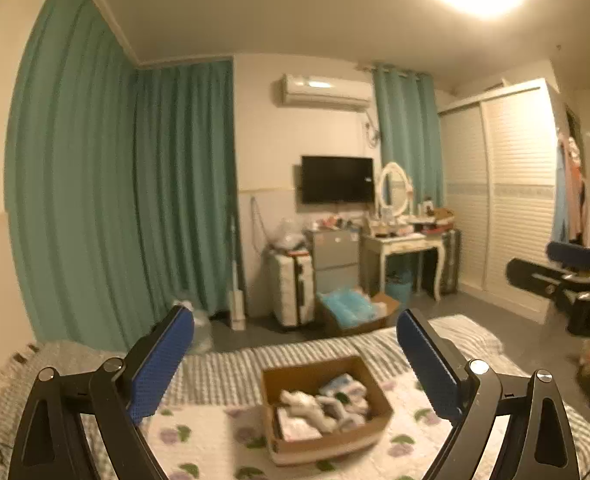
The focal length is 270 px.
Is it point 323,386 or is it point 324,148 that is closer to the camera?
point 323,386

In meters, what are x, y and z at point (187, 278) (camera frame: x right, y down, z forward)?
(-0.943, 0.341, 2.206)

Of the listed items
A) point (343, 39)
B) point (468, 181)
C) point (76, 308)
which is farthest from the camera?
point (468, 181)

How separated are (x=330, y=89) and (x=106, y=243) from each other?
2.17 m

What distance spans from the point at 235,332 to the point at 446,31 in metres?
3.15

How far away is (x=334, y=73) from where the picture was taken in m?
2.29

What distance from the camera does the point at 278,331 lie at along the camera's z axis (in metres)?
2.13

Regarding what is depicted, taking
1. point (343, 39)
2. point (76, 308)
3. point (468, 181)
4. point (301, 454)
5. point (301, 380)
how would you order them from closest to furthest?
point (301, 454)
point (301, 380)
point (76, 308)
point (343, 39)
point (468, 181)

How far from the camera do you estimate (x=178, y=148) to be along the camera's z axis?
2.04 meters

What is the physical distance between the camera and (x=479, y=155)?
2118mm

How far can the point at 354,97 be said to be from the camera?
2.20 m

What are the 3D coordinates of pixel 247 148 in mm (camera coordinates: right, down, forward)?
(-411, -789, 2197)

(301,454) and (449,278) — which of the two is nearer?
(301,454)

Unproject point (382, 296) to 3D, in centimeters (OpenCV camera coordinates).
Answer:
(69.7, 45.5, 203.4)

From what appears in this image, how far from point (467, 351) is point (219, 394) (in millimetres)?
616

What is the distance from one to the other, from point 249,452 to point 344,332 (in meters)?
1.41

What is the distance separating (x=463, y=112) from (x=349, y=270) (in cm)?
208.8

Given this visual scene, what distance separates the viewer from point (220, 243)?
2262 millimetres

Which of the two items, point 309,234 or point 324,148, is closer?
point 309,234

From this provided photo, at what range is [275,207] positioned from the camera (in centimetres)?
230.5

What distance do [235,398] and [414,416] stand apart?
40.1 cm

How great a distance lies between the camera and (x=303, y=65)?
2203 mm

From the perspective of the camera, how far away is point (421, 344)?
0.291 feet
